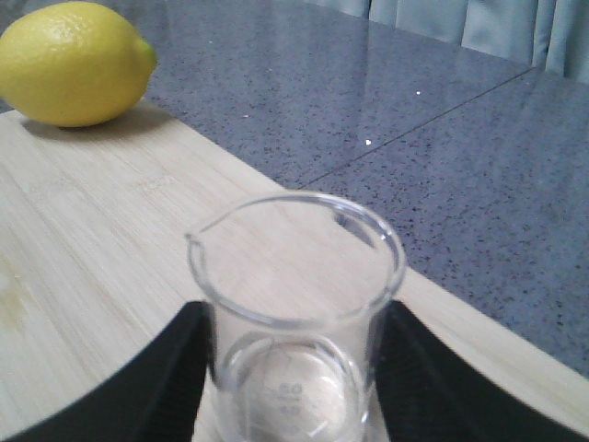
At what distance from the camera does point (244, 112) appear?
332 mm

Who's closer to the camera, point (499, 367) or point (112, 213)?
Point (499, 367)

For this image, determine the depth of point (514, 52).
429 mm

How far does point (222, 369) lie from the point of view of this shot?
105 mm

Report the depth value at point (405, 175).
268 mm

